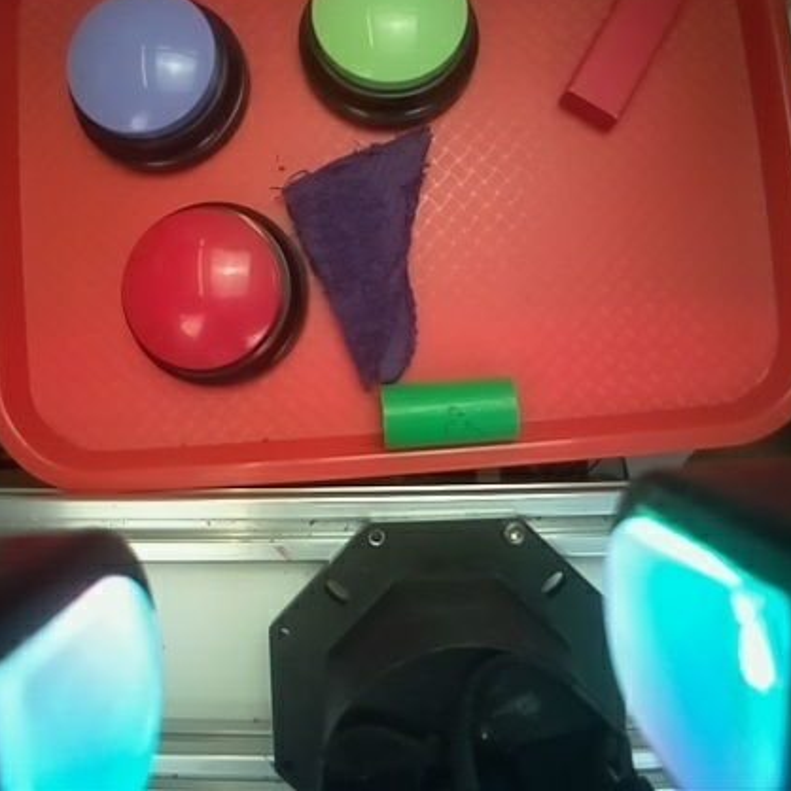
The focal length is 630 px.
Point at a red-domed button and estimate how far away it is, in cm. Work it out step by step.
Position in the image: (209, 290)
Edge pixels: (181, 210), (238, 380)
Apparent span = sqrt((238 - 181)^2 + (380 - 210)^2) = 179 px
Real span ≈ 8.1 cm
Distance = focal length * real span / apparent span = 630 * 8.1 / 179 = 28.5 cm
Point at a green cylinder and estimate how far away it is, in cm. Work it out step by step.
Position in the image: (449, 415)
Edge pixels: (383, 418), (519, 411)
Apparent span = sqrt((519 - 383)^2 + (418 - 411)^2) = 136 px
Real span ≈ 6.2 cm
Distance = focal length * real span / apparent span = 630 * 6.2 / 136 = 28.7 cm
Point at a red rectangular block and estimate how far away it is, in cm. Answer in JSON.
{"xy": [631, 40], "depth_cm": 30.0}
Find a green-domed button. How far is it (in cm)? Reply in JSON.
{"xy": [390, 25], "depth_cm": 27.6}
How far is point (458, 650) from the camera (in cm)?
19.7
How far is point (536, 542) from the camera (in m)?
0.272
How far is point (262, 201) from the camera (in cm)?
30.4
